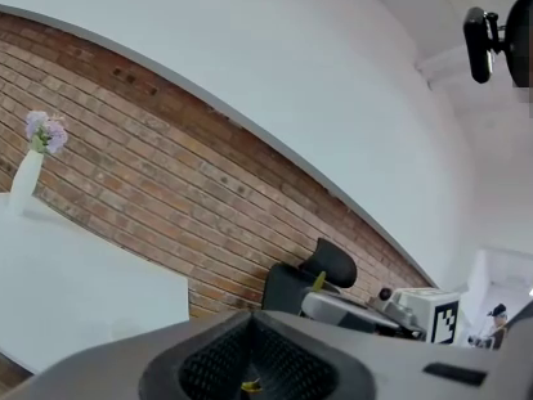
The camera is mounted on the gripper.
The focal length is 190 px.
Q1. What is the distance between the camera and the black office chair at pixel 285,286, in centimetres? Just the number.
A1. 84.7

